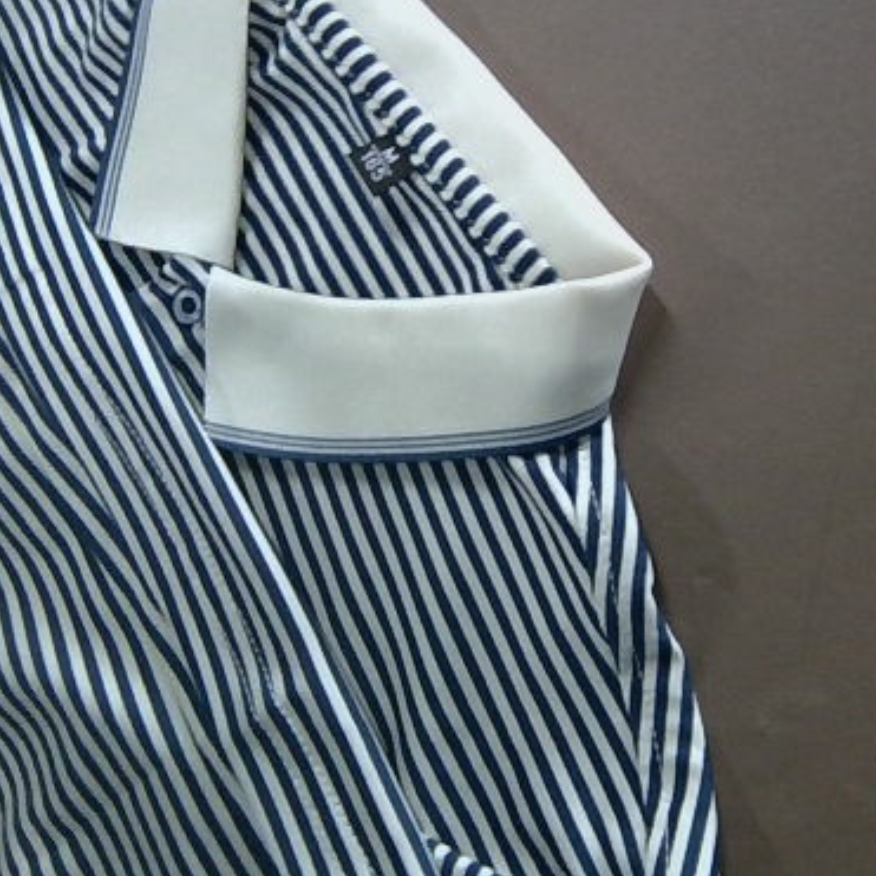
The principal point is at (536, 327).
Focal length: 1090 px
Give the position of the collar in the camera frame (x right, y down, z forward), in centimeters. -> -5.9, 1.3, 28.9
